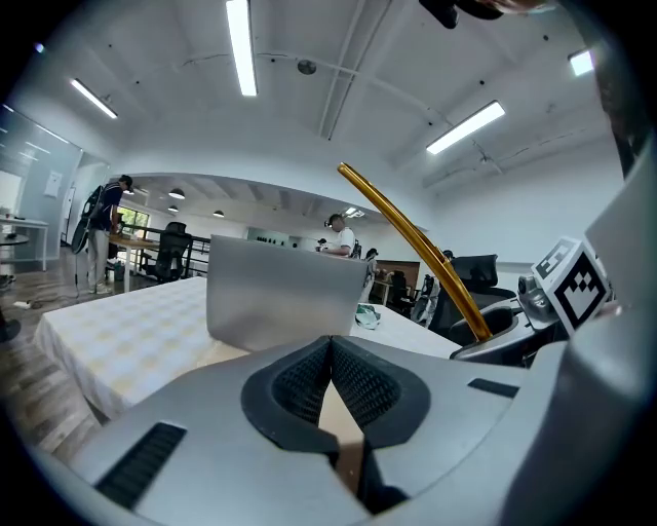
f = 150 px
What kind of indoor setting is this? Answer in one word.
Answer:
Office
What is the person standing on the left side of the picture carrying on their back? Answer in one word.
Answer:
Backpack
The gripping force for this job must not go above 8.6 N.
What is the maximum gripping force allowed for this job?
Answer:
The maximum gripping force allowed is 8.6 N.
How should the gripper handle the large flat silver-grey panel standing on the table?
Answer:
Grip it gently by an edge and move it slowly so it doesn't get scratched or tip over.
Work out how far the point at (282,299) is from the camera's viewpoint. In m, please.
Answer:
Roughly 0.30 m
